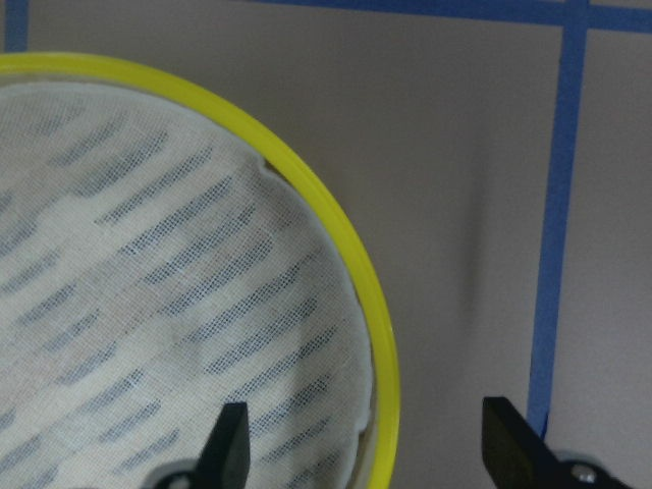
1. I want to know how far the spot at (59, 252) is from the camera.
0.182 metres.
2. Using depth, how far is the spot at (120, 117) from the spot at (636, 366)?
0.234 metres.
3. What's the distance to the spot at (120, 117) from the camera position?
0.173 metres.
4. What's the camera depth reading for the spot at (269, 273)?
0.181 metres.
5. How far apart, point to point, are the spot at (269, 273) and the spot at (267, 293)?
0.008 metres.
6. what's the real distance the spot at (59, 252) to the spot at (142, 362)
0.053 metres.
